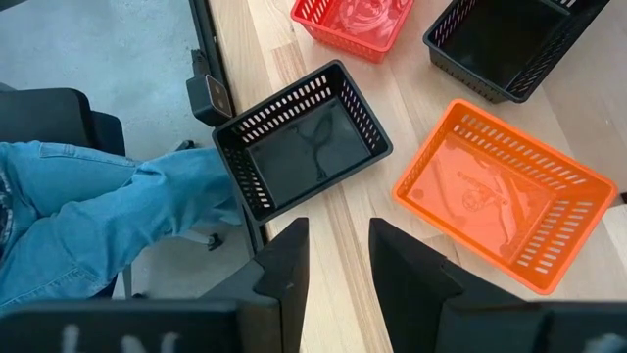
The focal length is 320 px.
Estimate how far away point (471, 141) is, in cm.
34.1
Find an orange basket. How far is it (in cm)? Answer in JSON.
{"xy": [507, 195], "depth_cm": 33.3}
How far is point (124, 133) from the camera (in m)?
1.327
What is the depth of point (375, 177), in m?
0.361
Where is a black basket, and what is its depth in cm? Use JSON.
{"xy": [310, 136], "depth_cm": 37.7}
